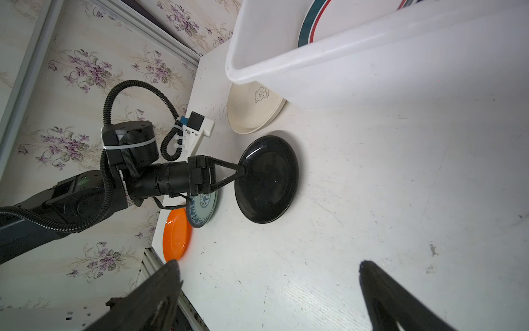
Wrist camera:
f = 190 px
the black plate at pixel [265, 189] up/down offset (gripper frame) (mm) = down: 111
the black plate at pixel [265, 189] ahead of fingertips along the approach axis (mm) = 233
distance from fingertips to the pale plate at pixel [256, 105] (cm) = 38
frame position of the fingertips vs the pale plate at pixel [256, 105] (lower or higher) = lower
